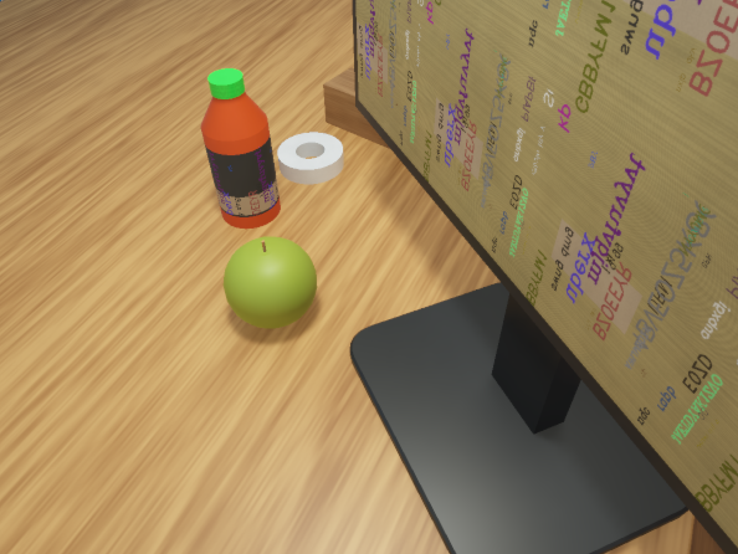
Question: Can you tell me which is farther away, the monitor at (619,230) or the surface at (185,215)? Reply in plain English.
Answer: The surface at (185,215) is more distant.

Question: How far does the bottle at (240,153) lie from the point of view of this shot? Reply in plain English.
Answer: Around 53.6 cm.

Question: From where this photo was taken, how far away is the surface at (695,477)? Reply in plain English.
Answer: I'd say 27.0 cm.

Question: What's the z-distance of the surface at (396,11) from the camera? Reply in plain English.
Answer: Somewhere near 40.3 cm.

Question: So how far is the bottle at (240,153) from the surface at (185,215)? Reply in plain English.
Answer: Somewhere around 11.7 cm.

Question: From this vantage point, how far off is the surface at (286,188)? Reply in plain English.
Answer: About 64.4 cm from the camera.

